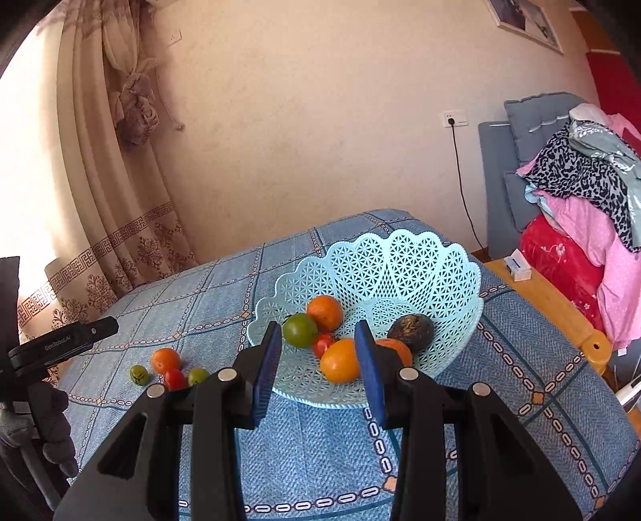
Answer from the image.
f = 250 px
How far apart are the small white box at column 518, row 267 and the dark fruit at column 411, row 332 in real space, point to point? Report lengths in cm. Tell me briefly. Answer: approx 97.0 cm
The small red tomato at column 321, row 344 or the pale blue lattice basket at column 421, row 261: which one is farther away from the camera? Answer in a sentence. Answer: The pale blue lattice basket lies farther out.
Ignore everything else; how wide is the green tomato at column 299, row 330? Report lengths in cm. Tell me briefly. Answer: Around 3.4 cm across.
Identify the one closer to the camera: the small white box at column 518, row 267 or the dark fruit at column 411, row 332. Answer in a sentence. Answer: The dark fruit sits closer.
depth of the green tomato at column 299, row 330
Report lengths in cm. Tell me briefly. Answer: Estimated at 23.1 cm.
